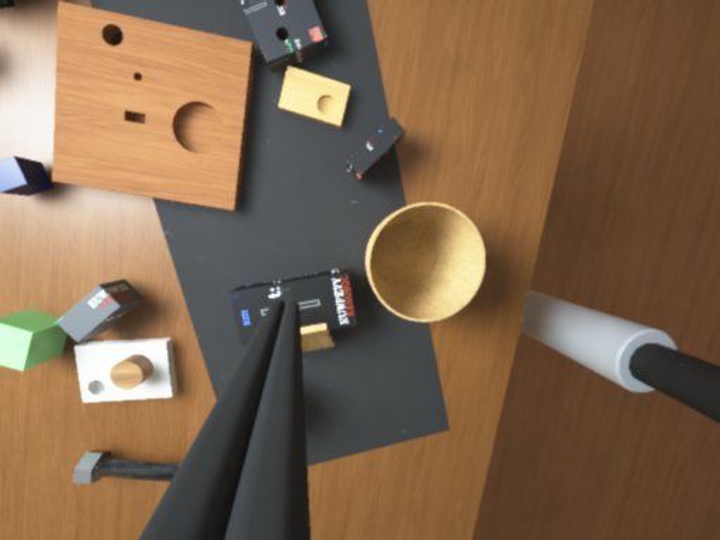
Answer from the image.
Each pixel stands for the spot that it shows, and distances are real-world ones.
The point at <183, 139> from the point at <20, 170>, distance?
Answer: 6 inches
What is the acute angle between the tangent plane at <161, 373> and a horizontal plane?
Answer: 1 deg
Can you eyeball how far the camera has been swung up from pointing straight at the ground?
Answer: 9 deg
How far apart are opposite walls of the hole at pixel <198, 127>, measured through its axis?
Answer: 2 inches
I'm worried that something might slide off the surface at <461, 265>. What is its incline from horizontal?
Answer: 83 deg
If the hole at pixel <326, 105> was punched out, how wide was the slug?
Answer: 1 inch
